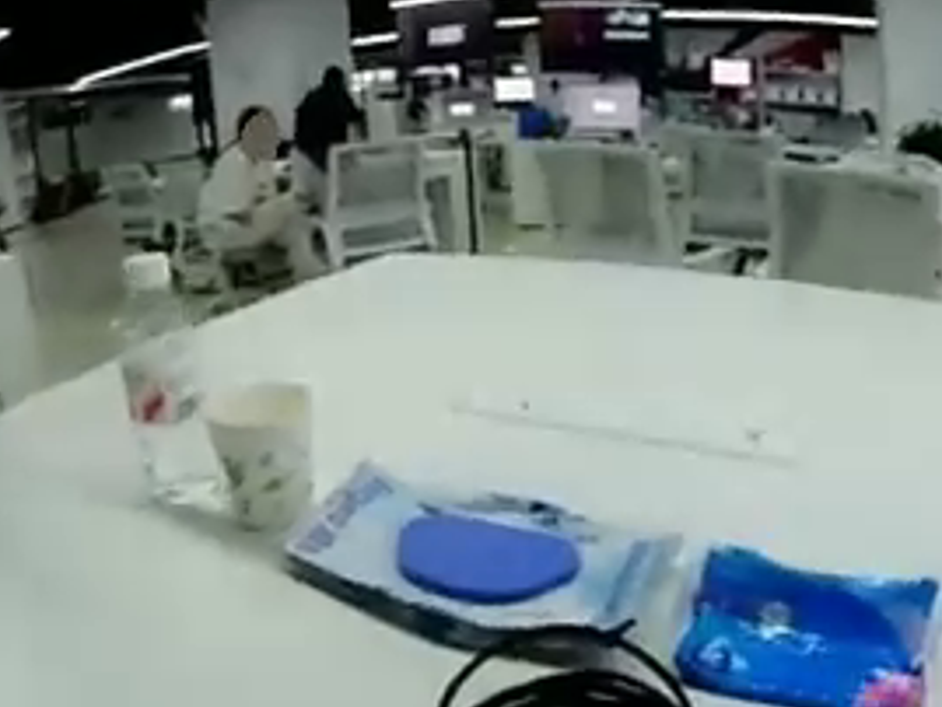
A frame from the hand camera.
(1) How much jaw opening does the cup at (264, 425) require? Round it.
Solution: My estimate is 6 centimeters.
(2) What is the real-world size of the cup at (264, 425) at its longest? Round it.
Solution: About 10 centimeters.
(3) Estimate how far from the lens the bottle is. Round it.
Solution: Approximately 48 centimeters.
